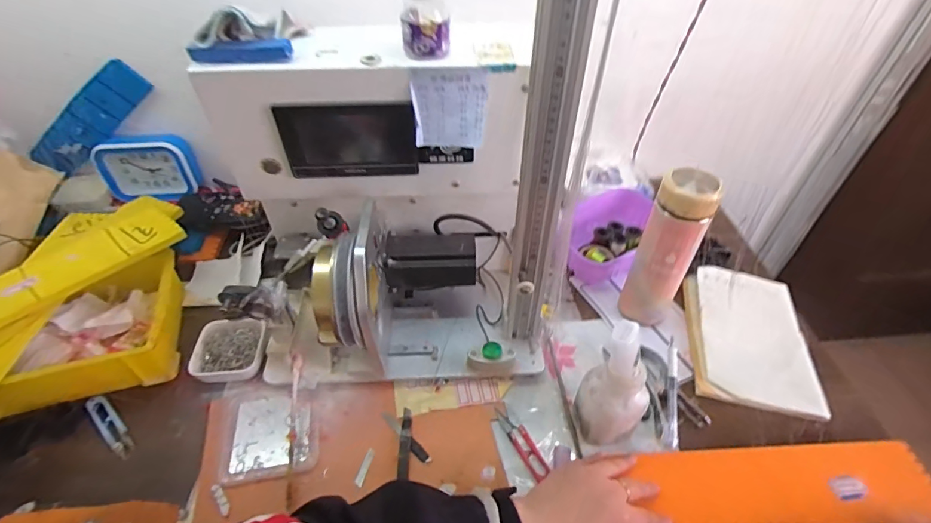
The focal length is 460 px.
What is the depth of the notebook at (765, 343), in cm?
61.4
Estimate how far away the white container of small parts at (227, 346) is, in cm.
58.8
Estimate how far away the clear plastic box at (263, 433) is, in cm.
52.5
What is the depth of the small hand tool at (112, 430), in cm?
53.4
